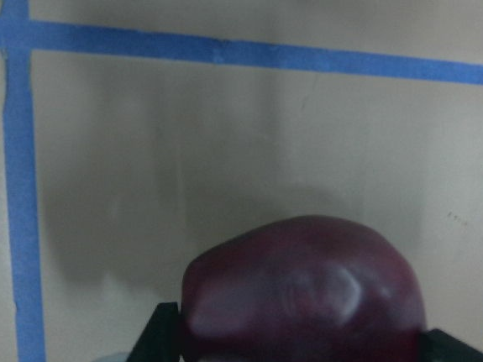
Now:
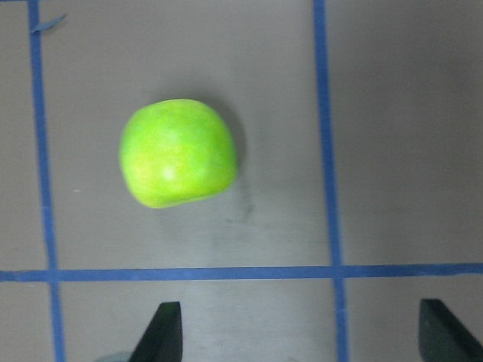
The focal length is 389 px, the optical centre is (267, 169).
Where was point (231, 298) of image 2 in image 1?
[393, 113]
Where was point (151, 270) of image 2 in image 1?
[259, 47]
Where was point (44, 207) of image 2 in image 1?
out of view
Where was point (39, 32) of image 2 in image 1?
out of view
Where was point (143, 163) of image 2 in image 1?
out of view
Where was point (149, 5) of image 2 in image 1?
out of view
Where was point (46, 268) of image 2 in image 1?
[7, 14]
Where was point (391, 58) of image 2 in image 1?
out of view
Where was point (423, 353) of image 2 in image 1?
on the gripper
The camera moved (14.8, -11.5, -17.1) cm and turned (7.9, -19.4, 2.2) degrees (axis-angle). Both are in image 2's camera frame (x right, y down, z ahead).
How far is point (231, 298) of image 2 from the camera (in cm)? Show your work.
In image 1: (393, 113)
Lens distortion: small
Corrected for the turn = (393, 113) rotated by (-7.9, 19.4, -2.2) degrees = (559, 154)
Shift in x = 559 - 231 = 328 px
Pixels from centre = 559 - 267 = 292 px
Depth = (focal length * move right - pixels from centre * move ahead) / shift = (389 * 14.8 - 292 * (-17.1)) / 328 = (5757.2 - (-4993.2)) / 328 = 10750.4 / 328 = 32.8 cm
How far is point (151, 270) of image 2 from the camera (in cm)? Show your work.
In image 1: (259, 47)
Lens distortion: small
Corrected for the turn = (259, 47) rotated by (-7.9, 19.4, -2.2) degrees = (389, 98)
Shift in x = 389 - 151 = 238 px
Pixels from centre = 389 - 267 = 122 px
Depth = (focal length * move right - pixels from centre * move ahead) / shift = (389 * 14.8 - 122 * (-17.1)) / 238 = (5757.2 - (-2086.2)) / 238 = 7843.4 / 238 = 33.0 cm
